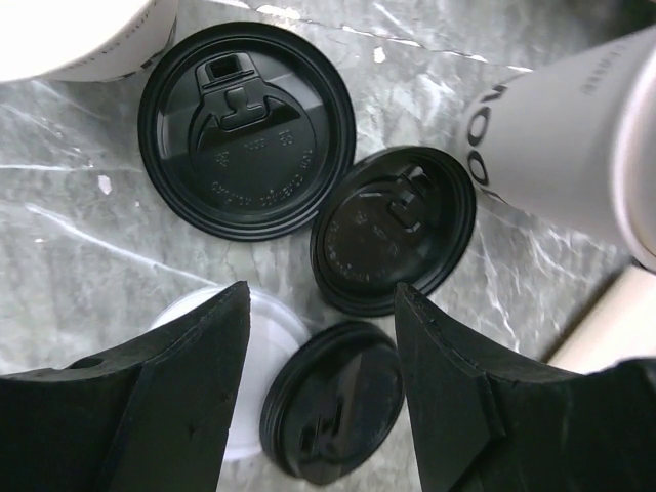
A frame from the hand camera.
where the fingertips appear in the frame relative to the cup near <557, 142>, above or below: Below.
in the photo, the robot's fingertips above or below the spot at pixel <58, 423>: Above.
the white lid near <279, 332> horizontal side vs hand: Left.
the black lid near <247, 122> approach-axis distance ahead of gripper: 7.7 cm.
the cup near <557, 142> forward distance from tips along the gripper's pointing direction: 3.8 cm.
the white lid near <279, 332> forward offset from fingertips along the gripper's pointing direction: 1.1 cm.
